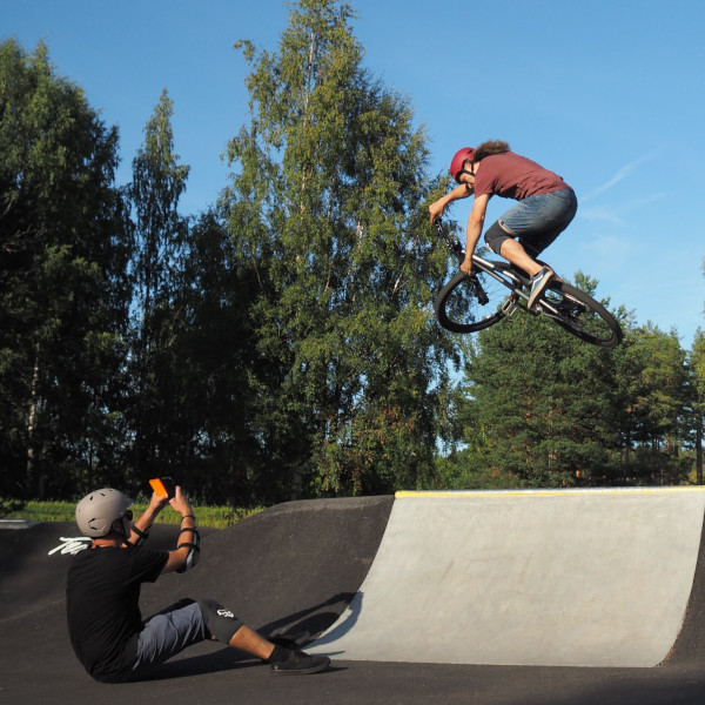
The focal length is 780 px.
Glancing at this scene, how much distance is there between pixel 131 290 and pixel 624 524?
2340 cm

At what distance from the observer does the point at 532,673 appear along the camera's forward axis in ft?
14.5

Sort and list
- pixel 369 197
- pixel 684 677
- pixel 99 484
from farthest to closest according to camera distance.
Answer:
pixel 99 484 > pixel 369 197 > pixel 684 677

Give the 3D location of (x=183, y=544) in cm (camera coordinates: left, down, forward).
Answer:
(103, 118, 479)

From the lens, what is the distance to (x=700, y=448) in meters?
53.7

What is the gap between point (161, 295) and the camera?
92.0ft

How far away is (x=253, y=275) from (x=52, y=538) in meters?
15.7

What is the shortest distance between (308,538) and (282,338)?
1582cm

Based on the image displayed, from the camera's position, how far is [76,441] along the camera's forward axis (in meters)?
25.4

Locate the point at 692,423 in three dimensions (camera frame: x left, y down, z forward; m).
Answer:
(-22.94, 4.79, 52.59)

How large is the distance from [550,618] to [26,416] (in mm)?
21688

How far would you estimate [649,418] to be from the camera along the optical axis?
39.8m

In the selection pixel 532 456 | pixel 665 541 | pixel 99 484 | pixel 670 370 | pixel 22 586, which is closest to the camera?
pixel 665 541

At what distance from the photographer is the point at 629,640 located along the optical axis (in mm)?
5340

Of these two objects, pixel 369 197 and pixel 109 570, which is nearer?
pixel 109 570

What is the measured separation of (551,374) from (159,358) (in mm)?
19119

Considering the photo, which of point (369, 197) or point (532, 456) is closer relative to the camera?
point (369, 197)

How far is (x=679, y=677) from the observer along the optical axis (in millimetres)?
4242

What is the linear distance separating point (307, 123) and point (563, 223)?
17786 millimetres

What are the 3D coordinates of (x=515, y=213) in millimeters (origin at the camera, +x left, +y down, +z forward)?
(-1270, -1086, 6086)

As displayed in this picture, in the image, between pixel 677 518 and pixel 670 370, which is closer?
pixel 677 518

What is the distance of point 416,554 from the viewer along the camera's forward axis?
7.25 metres

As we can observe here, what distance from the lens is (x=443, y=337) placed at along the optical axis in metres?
22.4
